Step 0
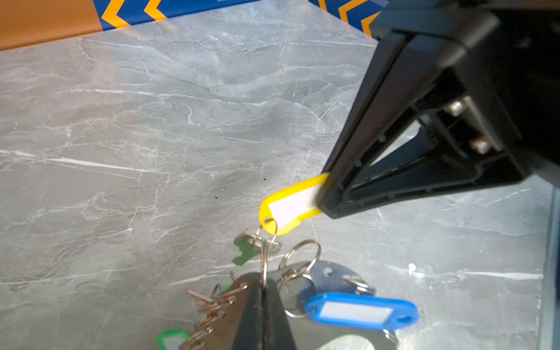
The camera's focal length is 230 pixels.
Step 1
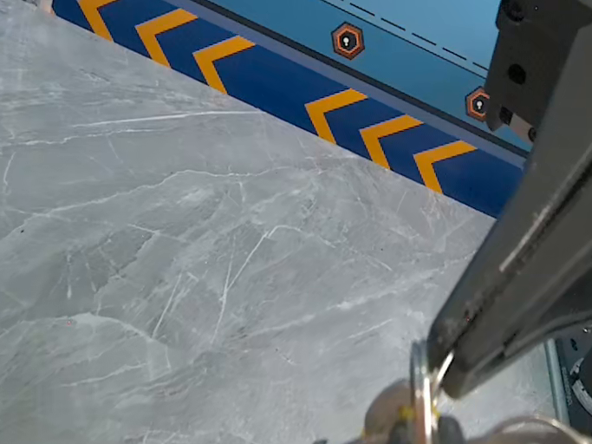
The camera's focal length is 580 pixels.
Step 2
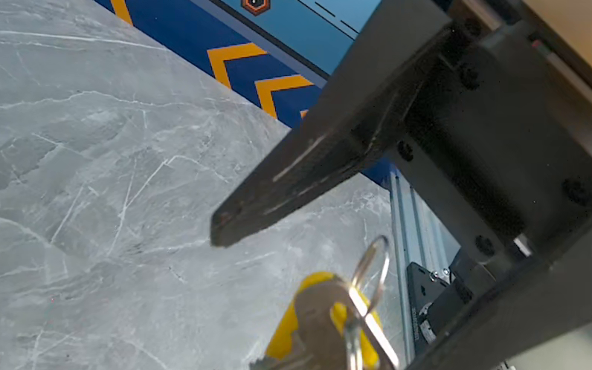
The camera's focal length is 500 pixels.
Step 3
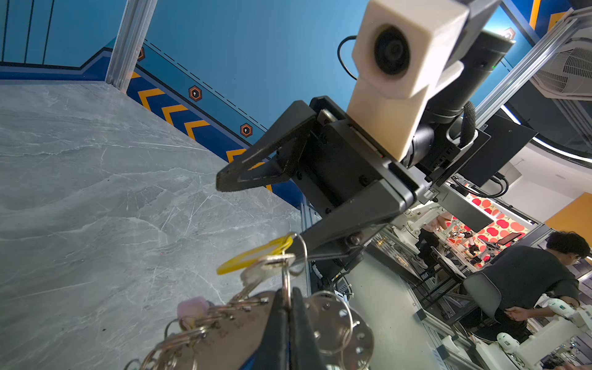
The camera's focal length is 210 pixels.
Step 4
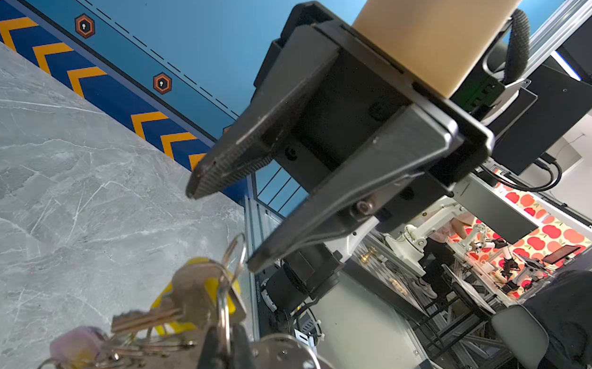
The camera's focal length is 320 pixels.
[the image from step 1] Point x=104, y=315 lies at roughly 455 millimetres from the camera.
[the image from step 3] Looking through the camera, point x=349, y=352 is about 99 millimetres away.
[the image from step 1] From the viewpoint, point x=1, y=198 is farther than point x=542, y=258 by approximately 401 millimetres.
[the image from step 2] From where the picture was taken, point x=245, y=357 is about 411 millimetres away.
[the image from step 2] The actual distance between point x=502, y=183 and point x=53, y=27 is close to 567 millimetres.
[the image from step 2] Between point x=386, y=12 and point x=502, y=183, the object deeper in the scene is point x=502, y=183.
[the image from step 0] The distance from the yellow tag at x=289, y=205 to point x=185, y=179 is 182 millimetres.
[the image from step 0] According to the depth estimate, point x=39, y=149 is 242 millimetres from the camera.
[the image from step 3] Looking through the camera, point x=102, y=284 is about 257 millimetres away.
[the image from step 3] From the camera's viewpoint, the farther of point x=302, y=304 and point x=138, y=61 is point x=138, y=61.
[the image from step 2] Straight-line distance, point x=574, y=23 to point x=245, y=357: 347 millimetres.
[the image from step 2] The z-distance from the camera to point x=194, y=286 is 433 millimetres.
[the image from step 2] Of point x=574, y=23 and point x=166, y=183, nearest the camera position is point x=574, y=23.
